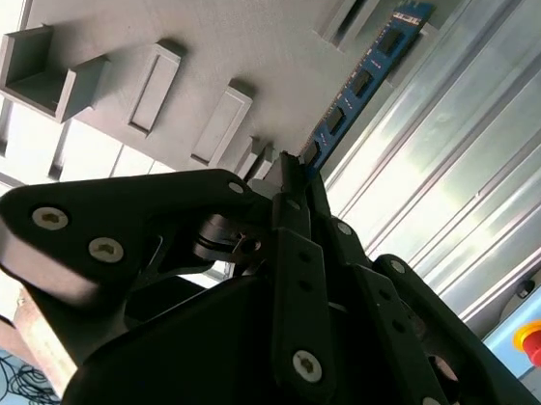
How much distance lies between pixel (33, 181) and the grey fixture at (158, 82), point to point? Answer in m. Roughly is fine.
approx. 0.14 m
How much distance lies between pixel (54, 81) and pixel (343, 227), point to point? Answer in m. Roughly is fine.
approx. 0.20 m
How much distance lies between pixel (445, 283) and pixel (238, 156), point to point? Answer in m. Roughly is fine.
approx. 0.21 m
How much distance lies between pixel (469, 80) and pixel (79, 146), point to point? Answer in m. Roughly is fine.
approx. 0.26 m
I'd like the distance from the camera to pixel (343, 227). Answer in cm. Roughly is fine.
approx. 13 cm
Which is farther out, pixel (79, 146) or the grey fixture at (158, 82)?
pixel (79, 146)
